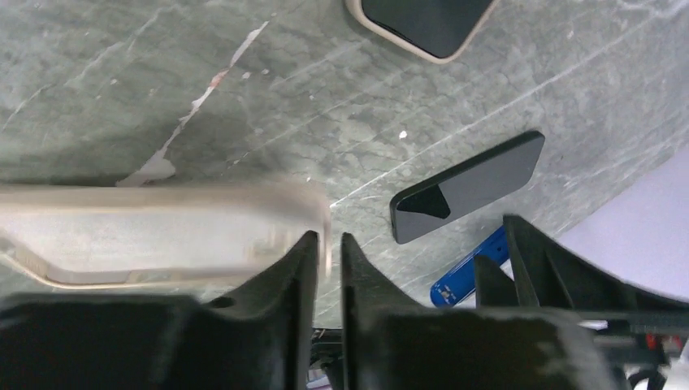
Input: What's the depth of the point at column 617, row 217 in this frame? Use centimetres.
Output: 58.1
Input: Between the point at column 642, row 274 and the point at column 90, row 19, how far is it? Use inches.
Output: 28.3
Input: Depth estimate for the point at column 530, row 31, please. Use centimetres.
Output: 21.4
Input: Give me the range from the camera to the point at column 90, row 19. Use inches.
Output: 4.8
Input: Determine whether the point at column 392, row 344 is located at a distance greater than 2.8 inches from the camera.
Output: no
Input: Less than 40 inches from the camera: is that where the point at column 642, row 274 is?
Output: yes
